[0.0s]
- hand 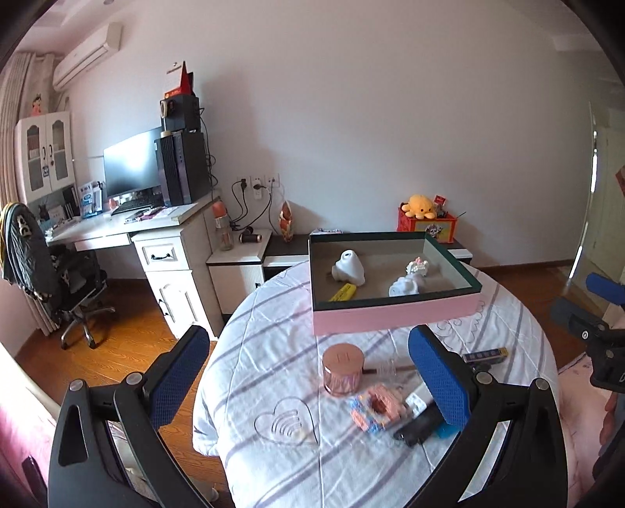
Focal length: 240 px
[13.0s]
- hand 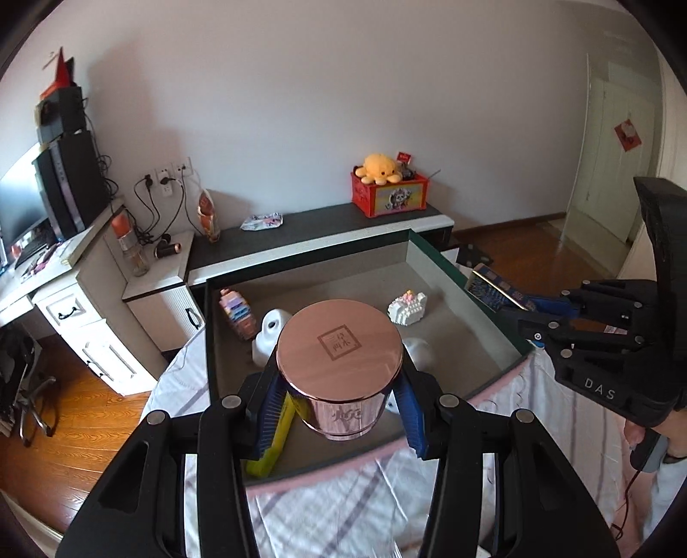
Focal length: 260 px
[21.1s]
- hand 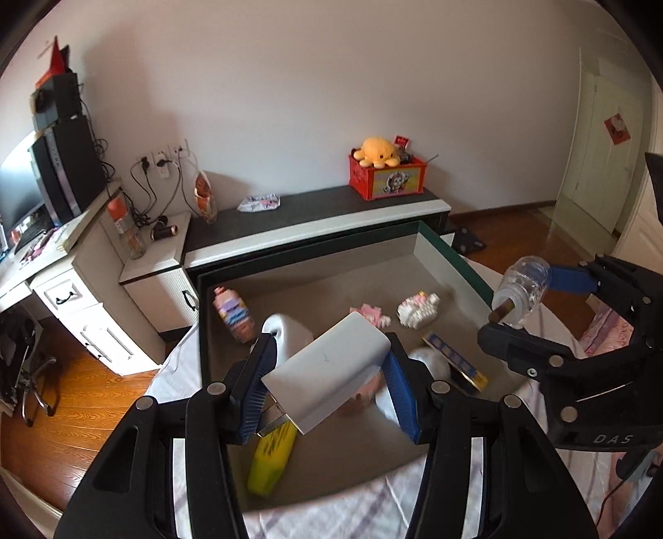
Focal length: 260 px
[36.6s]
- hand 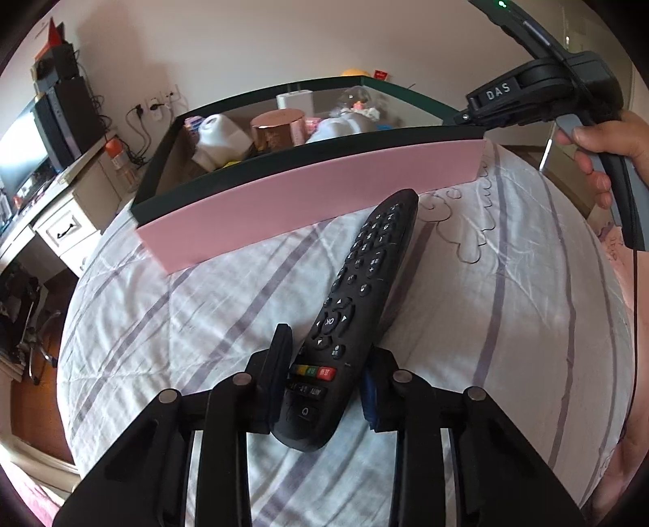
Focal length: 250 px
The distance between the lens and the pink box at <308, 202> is 0.159 metres.
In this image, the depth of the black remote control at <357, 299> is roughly 0.104 metres.
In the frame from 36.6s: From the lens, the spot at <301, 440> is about 0.073 metres away.
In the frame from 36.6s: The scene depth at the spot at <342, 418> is 0.095 metres.
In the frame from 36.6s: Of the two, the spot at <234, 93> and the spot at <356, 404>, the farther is the spot at <234, 93>.
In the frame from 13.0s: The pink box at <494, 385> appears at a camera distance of 0.189 metres.
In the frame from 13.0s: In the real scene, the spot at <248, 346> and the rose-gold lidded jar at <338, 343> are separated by 0.215 metres, point to point.
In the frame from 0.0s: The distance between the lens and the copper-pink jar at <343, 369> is 0.231 metres.
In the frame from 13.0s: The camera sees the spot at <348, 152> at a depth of 1.165 metres.
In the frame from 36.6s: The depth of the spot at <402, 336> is 0.118 metres.
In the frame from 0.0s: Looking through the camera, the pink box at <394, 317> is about 0.329 metres away.
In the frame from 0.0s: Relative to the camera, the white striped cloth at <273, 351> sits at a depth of 0.309 metres.
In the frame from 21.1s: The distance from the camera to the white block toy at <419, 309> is 0.244 metres.
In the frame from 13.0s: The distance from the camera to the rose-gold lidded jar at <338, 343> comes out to 0.094 metres.
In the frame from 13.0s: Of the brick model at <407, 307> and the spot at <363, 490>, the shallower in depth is the spot at <363, 490>.
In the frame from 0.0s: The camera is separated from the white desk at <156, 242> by 0.943 metres.
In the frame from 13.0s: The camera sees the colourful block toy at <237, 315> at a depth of 0.258 metres.
